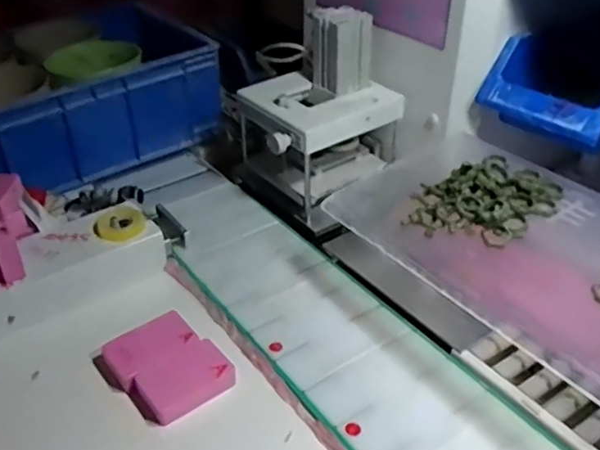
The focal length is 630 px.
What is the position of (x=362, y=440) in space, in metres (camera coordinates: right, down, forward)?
(0.043, 0.150, 0.449)

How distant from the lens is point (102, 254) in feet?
1.836

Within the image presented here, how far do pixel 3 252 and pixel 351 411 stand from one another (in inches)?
11.80

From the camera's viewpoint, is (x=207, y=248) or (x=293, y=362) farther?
(x=207, y=248)

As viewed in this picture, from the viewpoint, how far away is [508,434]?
0.454m

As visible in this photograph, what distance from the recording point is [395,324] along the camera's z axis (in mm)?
537

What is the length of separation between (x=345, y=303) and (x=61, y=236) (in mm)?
268

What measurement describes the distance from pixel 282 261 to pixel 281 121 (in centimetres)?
15.0

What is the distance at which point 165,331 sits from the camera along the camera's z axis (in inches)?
20.10

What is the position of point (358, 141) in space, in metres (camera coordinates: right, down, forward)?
(0.066, -0.095, 0.728)

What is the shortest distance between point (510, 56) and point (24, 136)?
0.487 metres

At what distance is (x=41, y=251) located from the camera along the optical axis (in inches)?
22.01

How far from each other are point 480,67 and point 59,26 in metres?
0.517

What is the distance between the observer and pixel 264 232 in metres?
0.635

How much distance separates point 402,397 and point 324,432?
0.209 feet

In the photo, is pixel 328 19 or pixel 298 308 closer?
pixel 298 308

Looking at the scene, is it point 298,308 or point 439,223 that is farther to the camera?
point 298,308

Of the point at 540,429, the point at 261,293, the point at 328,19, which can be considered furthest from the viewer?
the point at 328,19

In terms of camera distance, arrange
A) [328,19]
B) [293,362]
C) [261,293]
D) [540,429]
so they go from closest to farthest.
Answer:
[540,429], [293,362], [261,293], [328,19]

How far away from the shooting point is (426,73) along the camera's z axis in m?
0.640

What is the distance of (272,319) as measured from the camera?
0.540m

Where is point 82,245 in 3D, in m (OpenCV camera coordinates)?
(-0.200, 0.019, 0.565)

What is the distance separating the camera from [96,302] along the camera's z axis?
0.562 meters
